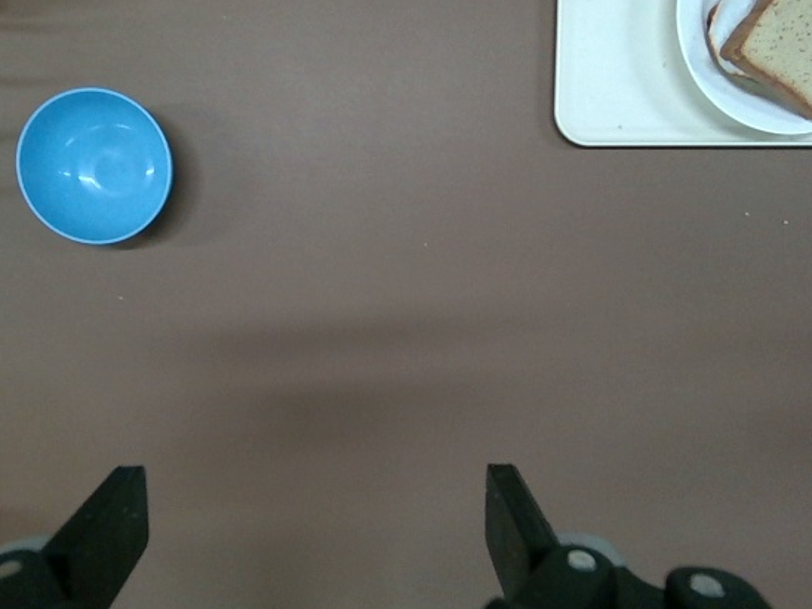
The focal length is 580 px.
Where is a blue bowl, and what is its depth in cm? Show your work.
Location: (94, 157)
Edge pixels: (94, 88), (94, 243)
Span in the image = 243 - 88 = 155 px
Actual span ≈ 13.6 cm
Distance = focal length × actual span / span in the image = 580 × 13.6 / 155 = 50.9 cm
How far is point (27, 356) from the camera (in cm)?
56.8
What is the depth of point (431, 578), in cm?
59.8
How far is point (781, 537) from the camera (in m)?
0.593
